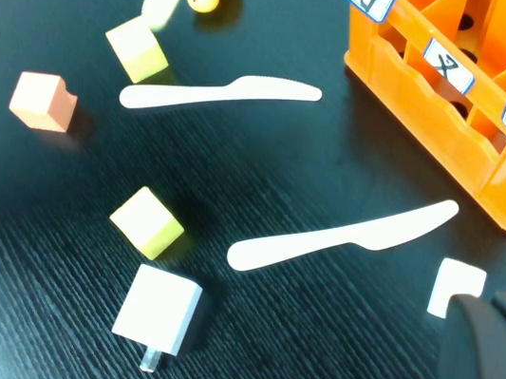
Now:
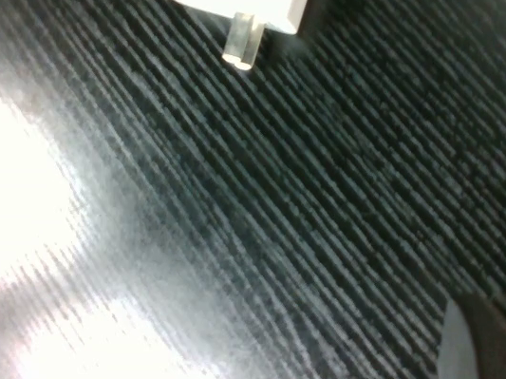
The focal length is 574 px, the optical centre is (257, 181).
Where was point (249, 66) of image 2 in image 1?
[152, 370]
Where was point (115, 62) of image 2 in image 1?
[85, 361]
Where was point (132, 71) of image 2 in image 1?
[93, 367]
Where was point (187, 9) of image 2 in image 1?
[126, 338]
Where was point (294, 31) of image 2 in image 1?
[175, 354]
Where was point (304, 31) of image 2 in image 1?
[180, 354]
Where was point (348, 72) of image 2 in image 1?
[199, 376]
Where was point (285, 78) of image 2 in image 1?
[169, 376]
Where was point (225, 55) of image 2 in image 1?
[140, 366]
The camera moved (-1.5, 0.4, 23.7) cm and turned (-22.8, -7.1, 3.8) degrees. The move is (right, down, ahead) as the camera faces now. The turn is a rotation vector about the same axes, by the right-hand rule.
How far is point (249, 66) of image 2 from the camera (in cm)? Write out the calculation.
Match in image 1: (152, 370)
Lens distortion: small
Corrected for the turn = (152, 370) rotated by (22.8, 7.1, -3.8) degrees = (233, 138)
Disparity in y = 138 - 66 = 72 px
Pixels from centre = 138 - 181 = -43 px
Depth = (focal length * move down - pixels from centre * move ahead) / disparity = (574 * 0.4 - (-43) * 23.7) / 72 = (229.6 - (-1019.1)) / 72 = 1248.7 / 72 = 17.3 cm
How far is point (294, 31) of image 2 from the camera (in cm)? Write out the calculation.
Match in image 1: (175, 354)
Lens distortion: small
Corrected for the turn = (175, 354) rotated by (22.8, 7.1, -3.8) degrees = (253, 122)
Disparity in y = 122 - 31 = 91 px
Pixels from centre = 122 - 181 = -59 px
Depth = (focal length * move down - pixels from centre * move ahead) / disparity = (574 * 0.4 - (-59) * 23.7) / 91 = (229.6 - (-1398.3)) / 91 = 1627.9 / 91 = 17.9 cm
